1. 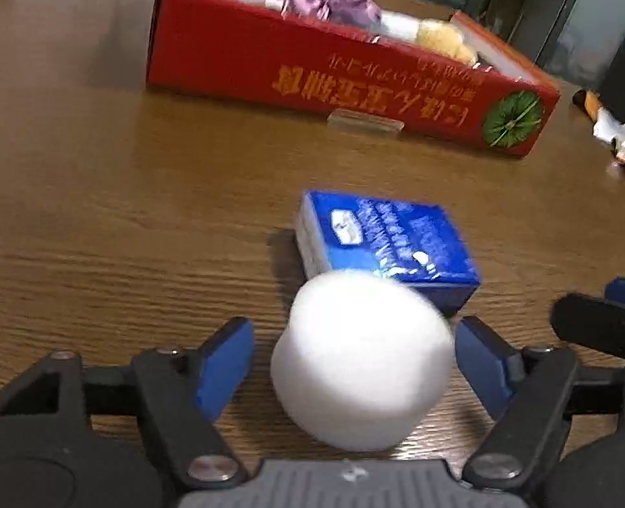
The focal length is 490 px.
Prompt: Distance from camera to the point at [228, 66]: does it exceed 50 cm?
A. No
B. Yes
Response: A.

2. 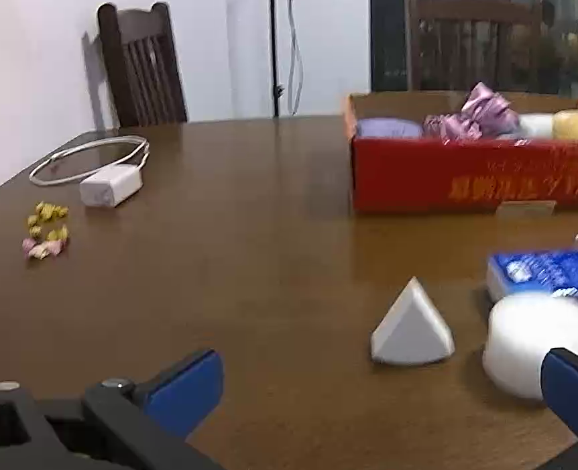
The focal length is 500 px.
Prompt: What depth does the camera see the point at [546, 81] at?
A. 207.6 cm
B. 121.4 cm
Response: A.

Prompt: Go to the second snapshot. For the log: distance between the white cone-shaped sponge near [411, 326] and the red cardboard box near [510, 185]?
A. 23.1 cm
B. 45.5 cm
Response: A.

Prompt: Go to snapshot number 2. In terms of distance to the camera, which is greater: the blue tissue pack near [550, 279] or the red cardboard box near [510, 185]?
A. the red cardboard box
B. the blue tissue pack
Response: A.

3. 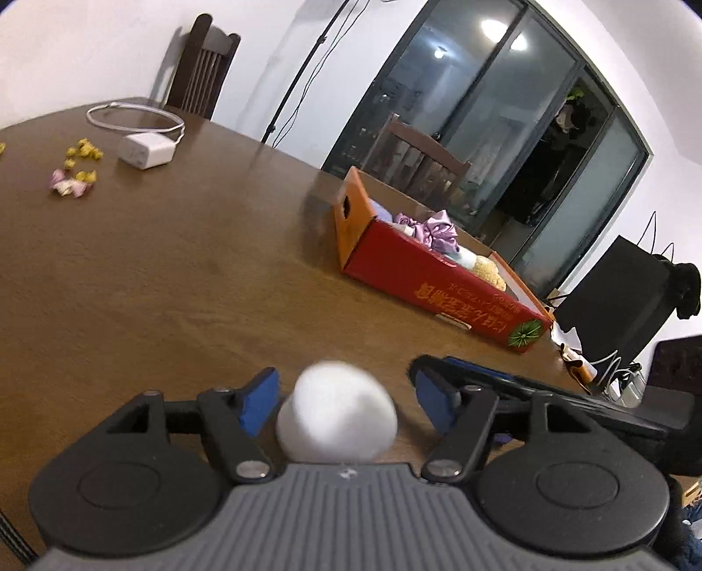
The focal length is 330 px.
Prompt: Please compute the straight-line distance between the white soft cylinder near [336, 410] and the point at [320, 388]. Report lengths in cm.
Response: 1.2 cm

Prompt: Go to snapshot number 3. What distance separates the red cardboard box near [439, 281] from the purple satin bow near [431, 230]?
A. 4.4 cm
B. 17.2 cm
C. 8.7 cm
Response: B.

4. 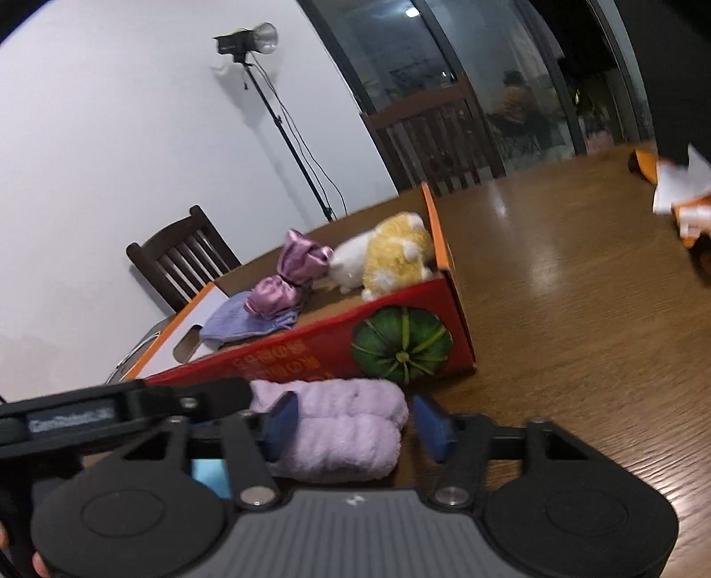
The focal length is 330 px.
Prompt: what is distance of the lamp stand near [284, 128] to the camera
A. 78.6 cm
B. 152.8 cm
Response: B.

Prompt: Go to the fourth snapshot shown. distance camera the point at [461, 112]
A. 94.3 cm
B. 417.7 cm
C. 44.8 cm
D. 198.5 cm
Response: A.

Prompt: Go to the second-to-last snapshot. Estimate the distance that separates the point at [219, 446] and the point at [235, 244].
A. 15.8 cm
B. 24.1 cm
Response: B.

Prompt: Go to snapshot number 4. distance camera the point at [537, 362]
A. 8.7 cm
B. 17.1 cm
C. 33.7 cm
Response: B.

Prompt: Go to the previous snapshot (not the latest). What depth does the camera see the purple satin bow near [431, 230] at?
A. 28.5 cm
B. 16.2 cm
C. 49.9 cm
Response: C.

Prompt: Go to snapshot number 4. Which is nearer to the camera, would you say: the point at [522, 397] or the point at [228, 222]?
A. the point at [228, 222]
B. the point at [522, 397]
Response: B.

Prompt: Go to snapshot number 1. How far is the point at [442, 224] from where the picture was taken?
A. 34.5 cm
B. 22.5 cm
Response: B.

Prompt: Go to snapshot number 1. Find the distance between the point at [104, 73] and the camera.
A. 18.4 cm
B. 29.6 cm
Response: B.

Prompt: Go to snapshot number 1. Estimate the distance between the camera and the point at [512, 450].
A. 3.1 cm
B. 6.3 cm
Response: B.

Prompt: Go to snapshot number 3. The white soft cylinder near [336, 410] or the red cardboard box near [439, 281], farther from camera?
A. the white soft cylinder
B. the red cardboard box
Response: B.

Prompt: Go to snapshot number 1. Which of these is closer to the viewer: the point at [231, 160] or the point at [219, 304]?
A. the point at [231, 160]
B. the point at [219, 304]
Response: B.

